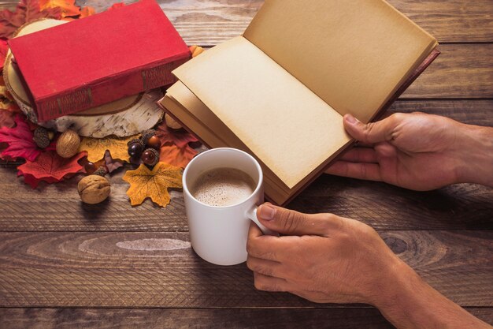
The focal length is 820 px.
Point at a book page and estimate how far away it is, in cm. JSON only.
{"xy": [266, 108], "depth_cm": 92.6}
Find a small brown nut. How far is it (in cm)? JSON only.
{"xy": [94, 189], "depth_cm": 92.6}
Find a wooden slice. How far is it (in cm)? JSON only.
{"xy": [91, 118], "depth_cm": 99.4}
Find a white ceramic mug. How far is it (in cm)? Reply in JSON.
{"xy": [222, 221], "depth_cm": 82.3}
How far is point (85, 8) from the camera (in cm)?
114.6
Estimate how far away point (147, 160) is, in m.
0.960
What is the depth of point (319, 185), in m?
0.961
